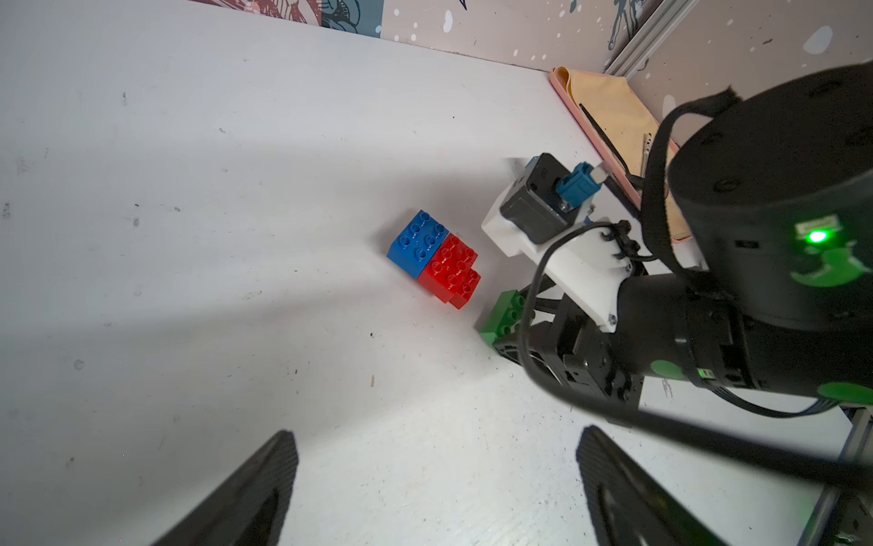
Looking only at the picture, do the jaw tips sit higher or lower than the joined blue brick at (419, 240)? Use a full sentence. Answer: In the picture, the jaw tips appear lower than the joined blue brick at (419, 240).
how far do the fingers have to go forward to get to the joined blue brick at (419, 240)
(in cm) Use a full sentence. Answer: Along the tool axis, the joined blue brick at (419, 240) sits beyond the tool tip by 18.5 cm.
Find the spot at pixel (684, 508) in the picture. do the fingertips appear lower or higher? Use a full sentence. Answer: In the picture, the fingertips appear higher than the spot at pixel (684, 508).
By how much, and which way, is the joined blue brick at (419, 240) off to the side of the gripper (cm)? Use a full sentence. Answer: Relative to the jaws, the side-to-side position of the joined blue brick at (419, 240) is 1.3 cm left.
